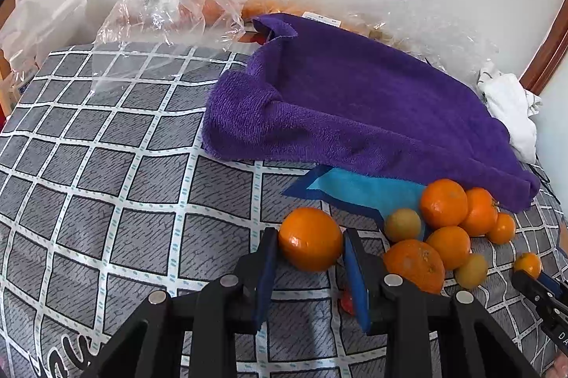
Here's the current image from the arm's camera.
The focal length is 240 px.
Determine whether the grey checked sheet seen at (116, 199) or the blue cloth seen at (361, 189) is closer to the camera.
grey checked sheet

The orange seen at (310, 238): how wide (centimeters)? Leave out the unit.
3

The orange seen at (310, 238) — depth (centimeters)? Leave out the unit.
10

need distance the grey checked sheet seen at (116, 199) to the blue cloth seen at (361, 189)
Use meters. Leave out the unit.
0.16

